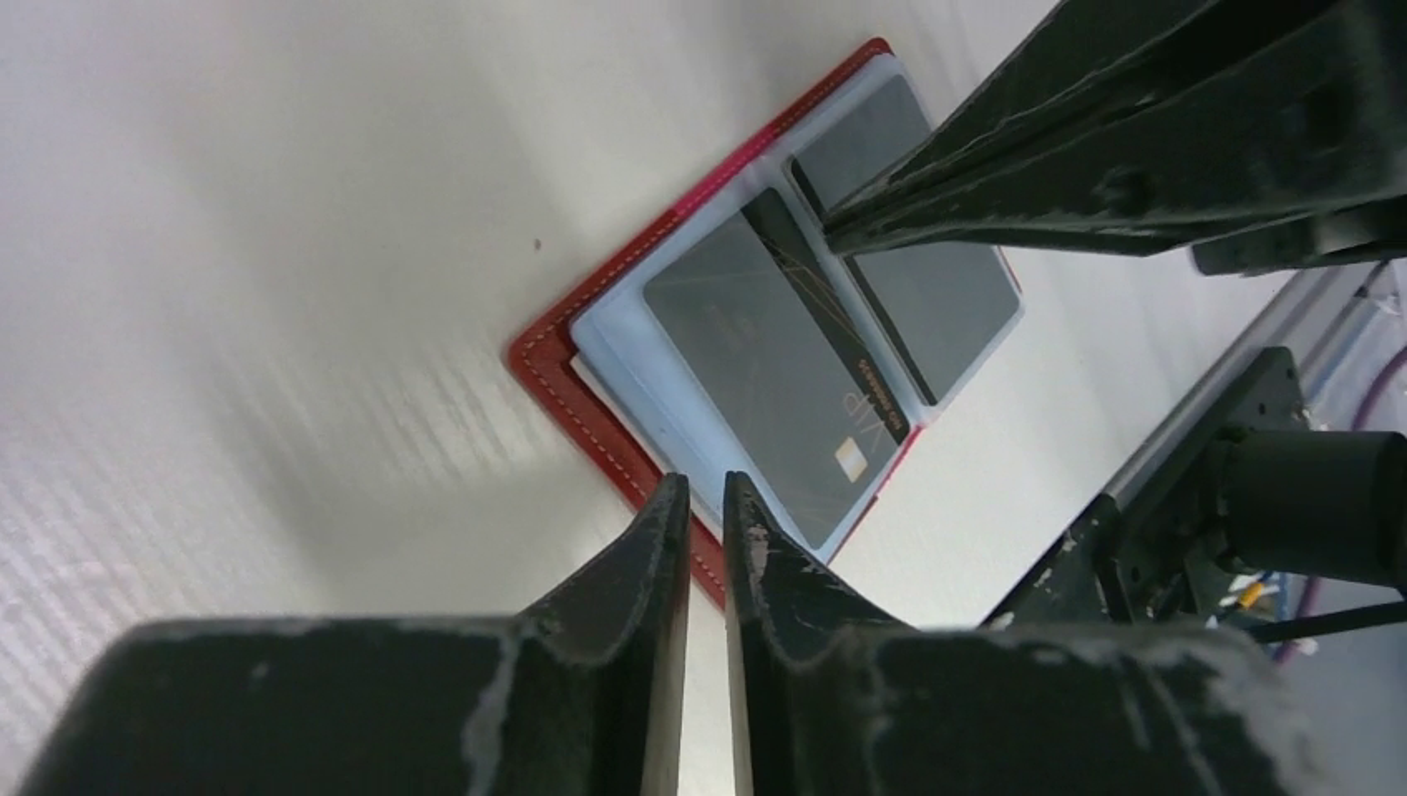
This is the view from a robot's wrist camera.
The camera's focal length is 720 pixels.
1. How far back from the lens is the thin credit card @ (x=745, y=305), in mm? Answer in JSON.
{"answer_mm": 187}
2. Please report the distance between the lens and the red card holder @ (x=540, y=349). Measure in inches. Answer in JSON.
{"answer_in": 6.5}
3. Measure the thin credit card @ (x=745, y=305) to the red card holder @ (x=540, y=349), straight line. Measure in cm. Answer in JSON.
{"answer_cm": 5.5}
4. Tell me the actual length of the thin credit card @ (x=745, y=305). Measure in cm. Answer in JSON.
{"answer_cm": 8.6}
